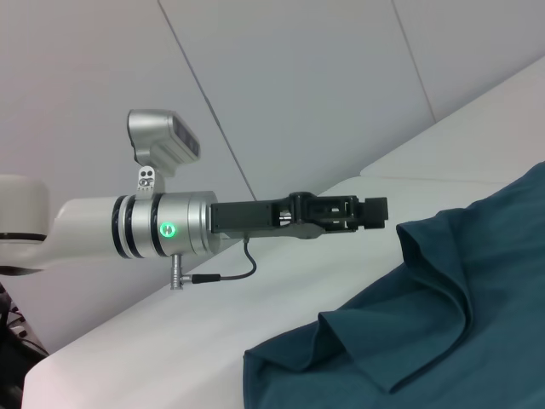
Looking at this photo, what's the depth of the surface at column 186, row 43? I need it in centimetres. 82.0
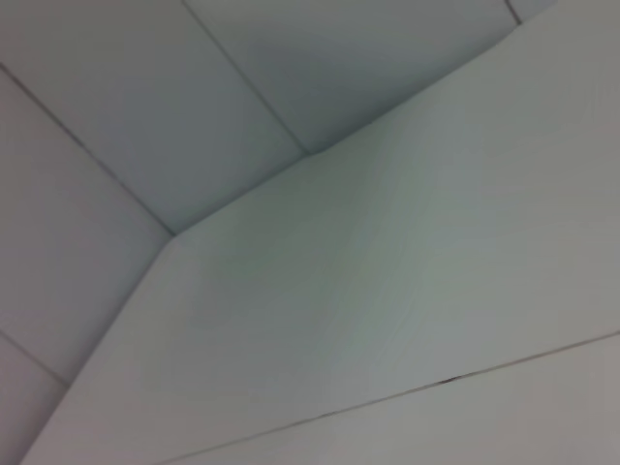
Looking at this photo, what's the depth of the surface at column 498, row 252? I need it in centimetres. 47.7
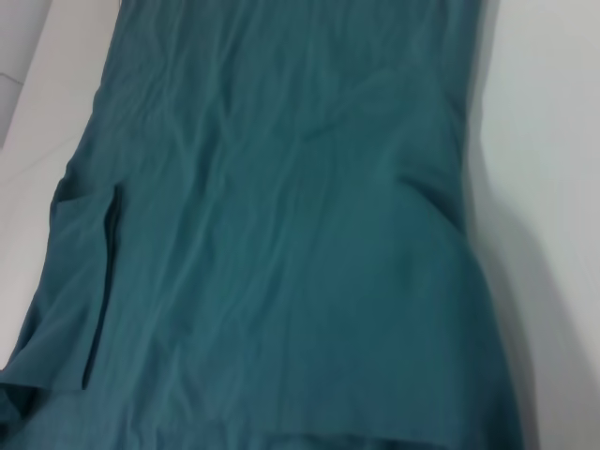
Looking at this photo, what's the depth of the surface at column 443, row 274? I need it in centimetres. 25.0
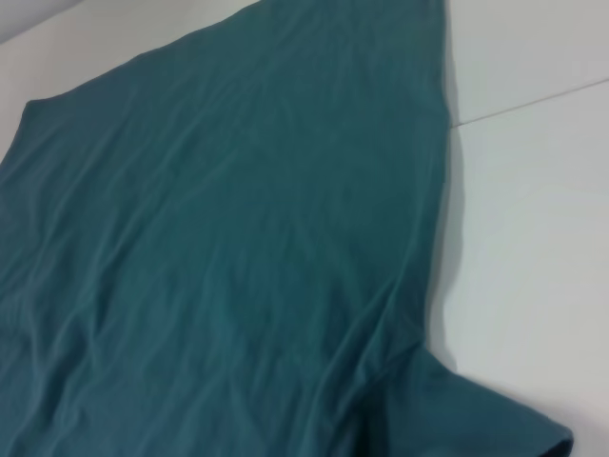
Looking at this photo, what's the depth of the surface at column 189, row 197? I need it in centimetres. 44.8
